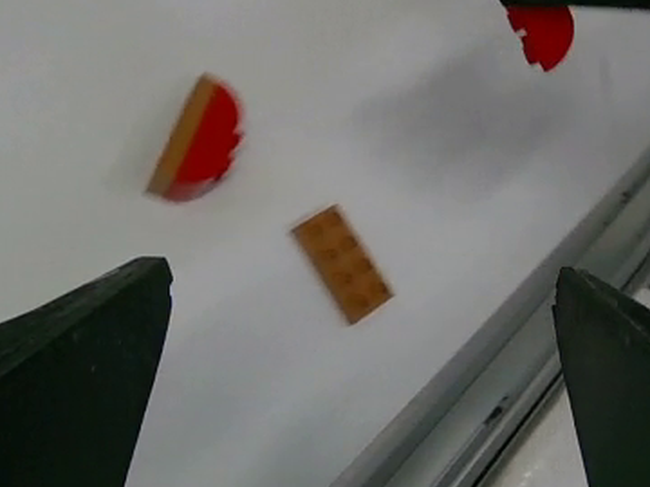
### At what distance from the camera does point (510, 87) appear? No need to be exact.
Roughly 20 inches from the viewpoint.

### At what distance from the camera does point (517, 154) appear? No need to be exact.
Roughly 20 inches from the viewpoint.

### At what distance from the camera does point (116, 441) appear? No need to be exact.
Roughly 5 inches from the viewpoint.

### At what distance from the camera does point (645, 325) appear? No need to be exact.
Roughly 4 inches from the viewpoint.

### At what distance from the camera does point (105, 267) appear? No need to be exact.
Roughly 14 inches from the viewpoint.

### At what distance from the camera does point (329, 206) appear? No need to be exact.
Roughly 17 inches from the viewpoint.

